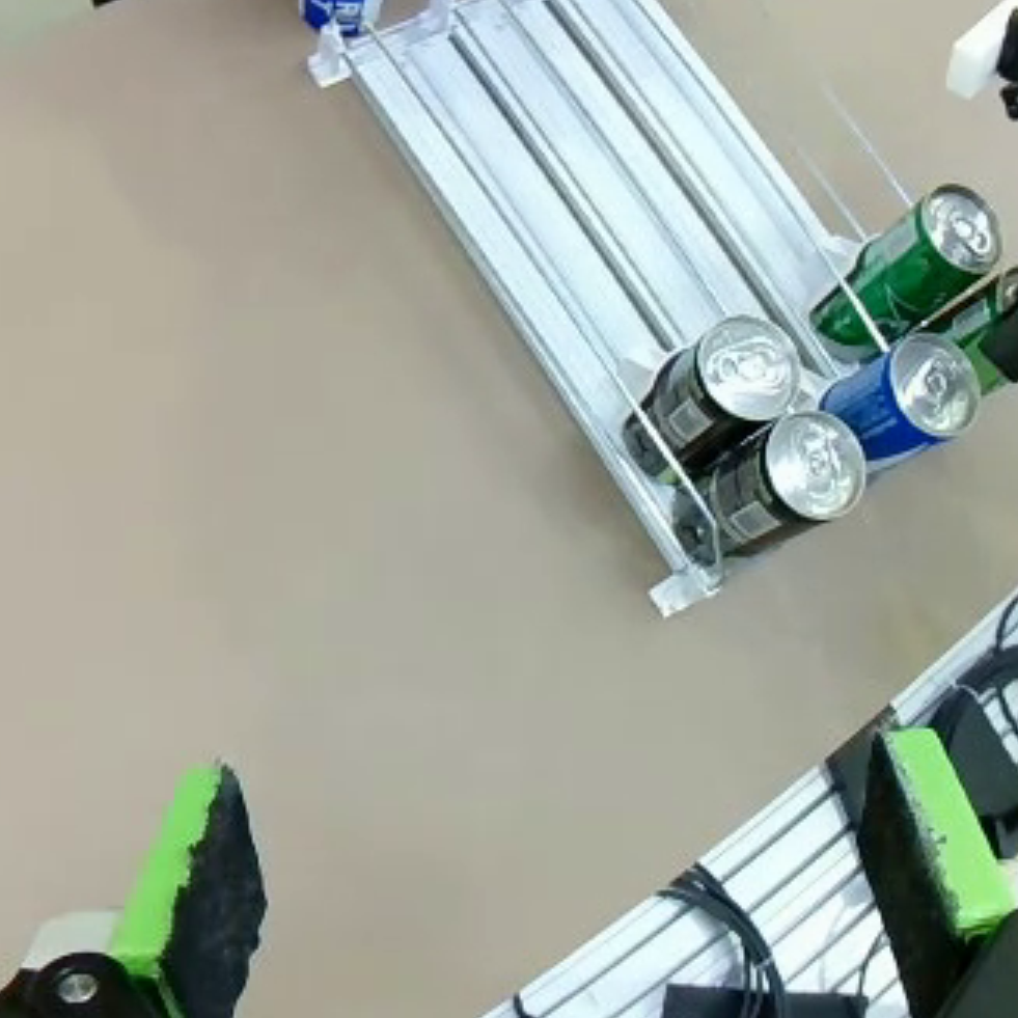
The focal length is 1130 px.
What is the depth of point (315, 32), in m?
0.64
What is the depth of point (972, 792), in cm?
74.5
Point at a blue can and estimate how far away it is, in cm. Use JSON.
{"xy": [913, 403], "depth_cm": 49.7}
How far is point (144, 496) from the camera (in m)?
0.56
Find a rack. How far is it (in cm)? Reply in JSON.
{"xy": [614, 194], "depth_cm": 64.9}
